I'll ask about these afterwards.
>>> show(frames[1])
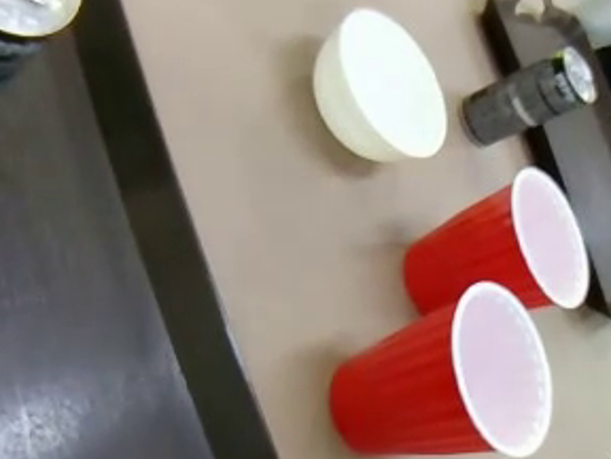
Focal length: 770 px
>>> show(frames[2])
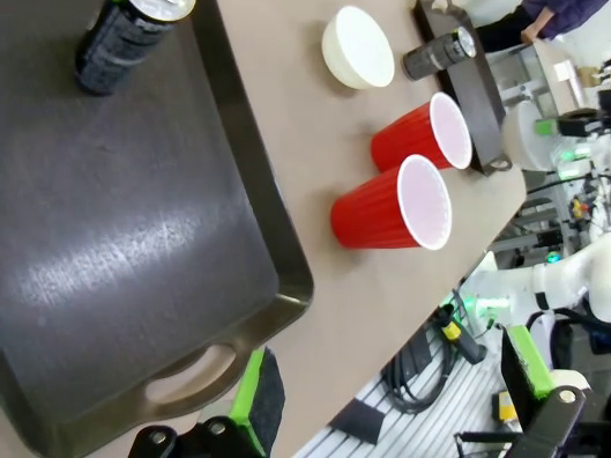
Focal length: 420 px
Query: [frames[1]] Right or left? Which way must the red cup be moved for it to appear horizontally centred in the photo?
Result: left
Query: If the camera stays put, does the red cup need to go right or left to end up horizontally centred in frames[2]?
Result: left
